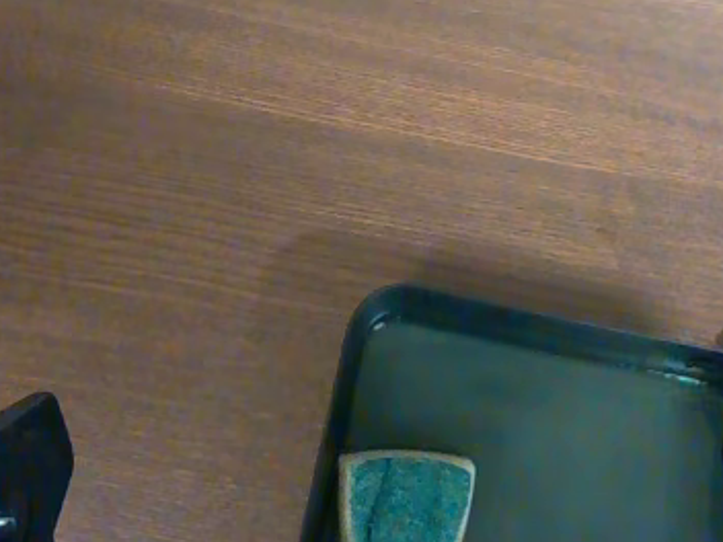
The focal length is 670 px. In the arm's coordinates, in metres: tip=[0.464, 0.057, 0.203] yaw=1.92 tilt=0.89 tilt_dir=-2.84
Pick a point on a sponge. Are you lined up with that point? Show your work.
Sponge: pixel (405, 504)
Going straight down, the gripper lands at: (368, 473)
Error right in the picture ≈ 0.014 m
Error up in the picture ≈ -0.011 m
Picture right, in the arm's axes = (cos(yaw), sin(yaw)) = (cos(1.92), sin(1.92)) = (-0.342, 0.940)
Picture up, in the arm's axes = (-sin(yaw), cos(yaw)) = (-0.940, -0.342)
Move = error right × picture right + error up × picture up = 0.014 × (-0.342, 0.940) + (-0.011) × (-0.940, -0.342) = (0.006, 0.017) m
Target = tip + move = (0.464, 0.057) + (0.006, 0.017) = (0.470, 0.074) m
Distance to move = √(0.006² + 0.017²) = 0.018 m
Lined up (within 0.02 m)? 0.018 < 0.02, so yes
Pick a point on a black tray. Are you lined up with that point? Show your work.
Black tray: pixel (565, 438)
Going straight down, the gripper lands at: (368, 473)
Error right in the picture ≈ 0.087 m
Error up in the picture ≈ 0.016 m
Picture right, in the arm's axes = (cos(yaw), sin(yaw)) = (cos(1.92), sin(1.92)) = (-0.342, 0.940)
Picture up, in the arm's axes = (-sin(yaw), cos(yaw)) = (-0.940, -0.342)
Move = error right × picture right + error up × picture up = 0.087 × (-0.342, 0.940) + 0.016 × (-0.940, -0.342) = (-0.045, 0.076) m
Target = tip + move = (0.464, 0.057) + (-0.045, 0.076) = (0.419, 0.133) m
Distance to move = √((-0.045)² + 0.076²) = 0.088 m
Lined up (within 0.02 m)? 0.088 ≥ 0.02, so no
